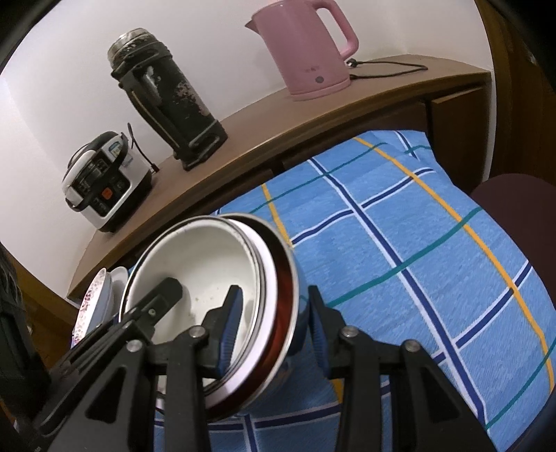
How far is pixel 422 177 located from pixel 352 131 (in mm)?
168

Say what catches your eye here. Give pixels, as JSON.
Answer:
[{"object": "dark red stool", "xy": [514, 212]}]

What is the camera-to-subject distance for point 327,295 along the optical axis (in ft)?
0.544

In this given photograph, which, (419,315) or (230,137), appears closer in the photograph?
(419,315)

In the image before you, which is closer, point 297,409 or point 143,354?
point 143,354

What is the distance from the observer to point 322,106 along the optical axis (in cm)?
30.5

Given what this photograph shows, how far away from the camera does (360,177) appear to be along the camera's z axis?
0.744 feet

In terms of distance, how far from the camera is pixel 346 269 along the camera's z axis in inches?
6.74

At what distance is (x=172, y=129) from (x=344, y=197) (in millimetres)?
309

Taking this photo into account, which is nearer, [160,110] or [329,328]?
[329,328]

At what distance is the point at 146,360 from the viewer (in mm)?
62

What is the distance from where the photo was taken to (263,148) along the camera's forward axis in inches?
11.90

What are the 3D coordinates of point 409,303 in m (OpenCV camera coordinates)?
(0.102, 0.048, 0.128)

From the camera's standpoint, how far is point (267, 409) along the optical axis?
123 mm

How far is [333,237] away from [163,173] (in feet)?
1.621

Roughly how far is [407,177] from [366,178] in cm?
5.0

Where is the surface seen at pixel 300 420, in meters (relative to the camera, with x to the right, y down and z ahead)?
(0.020, 0.129, 0.109)

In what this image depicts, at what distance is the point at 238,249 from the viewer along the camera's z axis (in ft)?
0.413
